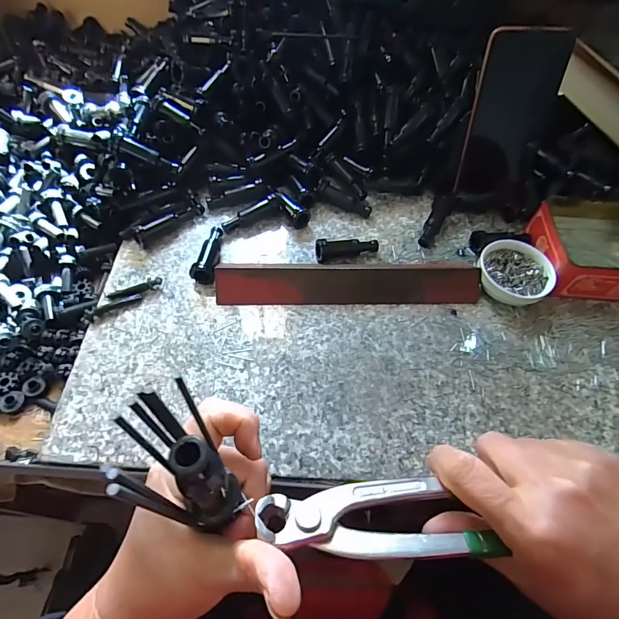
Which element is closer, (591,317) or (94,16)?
(591,317)

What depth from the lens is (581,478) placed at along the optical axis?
0.588 feet

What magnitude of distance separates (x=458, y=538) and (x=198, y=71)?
0.509 meters

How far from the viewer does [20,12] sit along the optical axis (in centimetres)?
56.5

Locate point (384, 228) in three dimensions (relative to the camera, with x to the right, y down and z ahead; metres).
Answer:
(0.086, -0.093, 0.455)

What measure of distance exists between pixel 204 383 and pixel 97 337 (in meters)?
0.110

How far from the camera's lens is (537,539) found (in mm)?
172

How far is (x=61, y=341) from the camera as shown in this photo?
1.197 ft

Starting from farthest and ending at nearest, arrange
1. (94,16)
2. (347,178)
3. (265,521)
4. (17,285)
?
(94,16), (347,178), (17,285), (265,521)

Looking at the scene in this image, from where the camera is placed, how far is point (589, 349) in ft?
1.261

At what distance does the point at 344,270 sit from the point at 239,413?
22.8 centimetres

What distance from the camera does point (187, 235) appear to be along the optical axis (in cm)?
43.2

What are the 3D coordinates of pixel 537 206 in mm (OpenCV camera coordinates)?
(261, -118, 454)

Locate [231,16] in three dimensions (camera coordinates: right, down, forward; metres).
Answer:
(-0.090, -0.339, 0.459)

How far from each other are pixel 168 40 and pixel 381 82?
0.265 m

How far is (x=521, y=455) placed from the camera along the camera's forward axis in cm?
20.3

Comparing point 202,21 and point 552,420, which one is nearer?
point 552,420

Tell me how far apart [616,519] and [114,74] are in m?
0.603

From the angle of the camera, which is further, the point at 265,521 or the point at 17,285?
the point at 17,285

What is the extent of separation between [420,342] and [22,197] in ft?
1.402

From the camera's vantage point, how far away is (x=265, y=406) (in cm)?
33.5

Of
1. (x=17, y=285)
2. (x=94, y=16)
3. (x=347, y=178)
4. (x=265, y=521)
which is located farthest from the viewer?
(x=94, y=16)

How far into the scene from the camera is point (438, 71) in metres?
0.462
